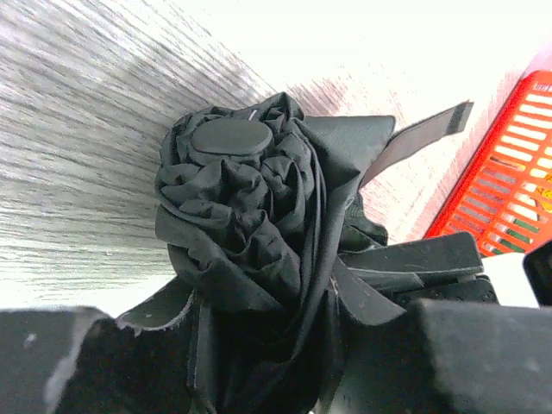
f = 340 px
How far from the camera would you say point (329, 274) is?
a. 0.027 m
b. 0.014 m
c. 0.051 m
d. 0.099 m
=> d.
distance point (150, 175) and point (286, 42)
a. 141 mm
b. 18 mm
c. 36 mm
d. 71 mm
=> d.
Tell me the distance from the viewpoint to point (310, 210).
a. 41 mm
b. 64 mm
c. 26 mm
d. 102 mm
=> d.
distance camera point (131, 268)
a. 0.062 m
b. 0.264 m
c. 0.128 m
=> c.
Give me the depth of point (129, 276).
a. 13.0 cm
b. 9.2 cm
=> a.
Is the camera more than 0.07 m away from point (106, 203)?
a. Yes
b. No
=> a.
